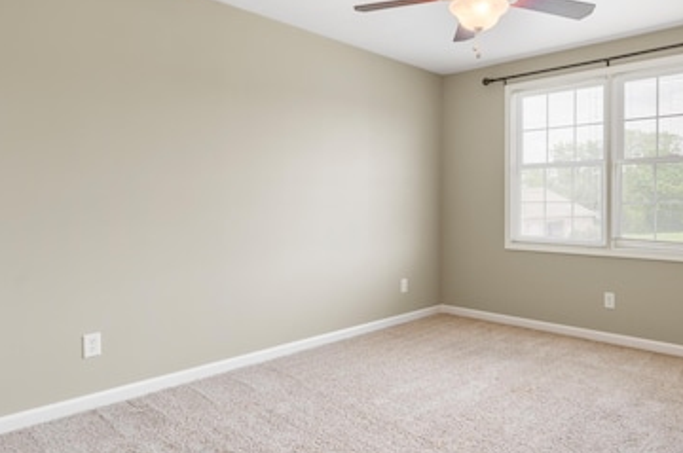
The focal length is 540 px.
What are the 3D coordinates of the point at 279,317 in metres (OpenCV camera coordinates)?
(-0.42, 0.66, 4.09)

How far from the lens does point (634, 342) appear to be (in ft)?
13.0

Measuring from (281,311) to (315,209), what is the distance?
821 mm

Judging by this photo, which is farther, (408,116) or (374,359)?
(408,116)

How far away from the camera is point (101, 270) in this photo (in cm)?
323

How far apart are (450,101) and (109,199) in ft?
10.9

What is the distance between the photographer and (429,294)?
5.30 meters

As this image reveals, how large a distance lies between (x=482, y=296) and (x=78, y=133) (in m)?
3.58

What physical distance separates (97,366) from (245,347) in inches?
37.4

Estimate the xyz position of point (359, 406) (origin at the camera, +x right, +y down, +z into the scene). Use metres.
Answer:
(0.12, 1.01, 3.09)

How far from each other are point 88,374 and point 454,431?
2.03 meters

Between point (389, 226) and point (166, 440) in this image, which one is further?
point (389, 226)

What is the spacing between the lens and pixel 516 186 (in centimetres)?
476

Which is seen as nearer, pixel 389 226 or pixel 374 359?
pixel 374 359

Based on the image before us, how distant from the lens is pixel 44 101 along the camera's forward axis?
299cm

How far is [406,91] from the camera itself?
4.94 metres

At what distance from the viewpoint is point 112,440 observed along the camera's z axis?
2.81m

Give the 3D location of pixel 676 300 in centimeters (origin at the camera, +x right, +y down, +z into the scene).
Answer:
(251, 56, 373)

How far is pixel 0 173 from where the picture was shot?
2.88 m

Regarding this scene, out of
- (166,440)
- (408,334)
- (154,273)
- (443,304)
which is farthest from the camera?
(443,304)

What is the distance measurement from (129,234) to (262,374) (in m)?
1.23

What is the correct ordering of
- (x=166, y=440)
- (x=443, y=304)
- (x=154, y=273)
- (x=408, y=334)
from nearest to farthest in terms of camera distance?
1. (x=166, y=440)
2. (x=154, y=273)
3. (x=408, y=334)
4. (x=443, y=304)

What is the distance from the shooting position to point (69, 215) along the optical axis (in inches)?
122
